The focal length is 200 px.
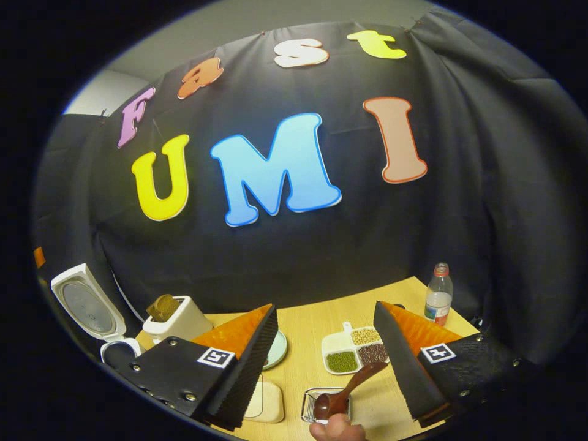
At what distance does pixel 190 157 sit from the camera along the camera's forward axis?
0.539 meters

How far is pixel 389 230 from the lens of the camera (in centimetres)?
50.5

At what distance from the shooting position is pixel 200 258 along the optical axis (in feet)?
1.938

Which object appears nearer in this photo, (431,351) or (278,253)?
(431,351)

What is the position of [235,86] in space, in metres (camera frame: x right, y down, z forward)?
(-0.216, -0.500, 0.484)

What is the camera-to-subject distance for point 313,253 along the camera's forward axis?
543 millimetres

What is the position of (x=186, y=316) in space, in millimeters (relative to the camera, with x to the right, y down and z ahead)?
(-330, 311, 452)

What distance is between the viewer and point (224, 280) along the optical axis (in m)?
0.600

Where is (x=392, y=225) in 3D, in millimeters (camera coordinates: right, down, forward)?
(274, 16, 501)

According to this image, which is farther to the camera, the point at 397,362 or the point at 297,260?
the point at 297,260

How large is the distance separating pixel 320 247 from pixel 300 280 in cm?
13.5

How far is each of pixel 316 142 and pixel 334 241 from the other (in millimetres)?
310

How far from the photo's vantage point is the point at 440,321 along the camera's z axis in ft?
0.902

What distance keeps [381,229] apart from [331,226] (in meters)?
0.145

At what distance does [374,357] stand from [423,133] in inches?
26.66

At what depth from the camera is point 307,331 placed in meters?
0.462

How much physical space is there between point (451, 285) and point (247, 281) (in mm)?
558

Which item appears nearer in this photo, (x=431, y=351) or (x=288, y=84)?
(x=431, y=351)

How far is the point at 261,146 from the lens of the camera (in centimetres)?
50.6

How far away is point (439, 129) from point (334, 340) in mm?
740

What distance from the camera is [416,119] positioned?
0.425 metres
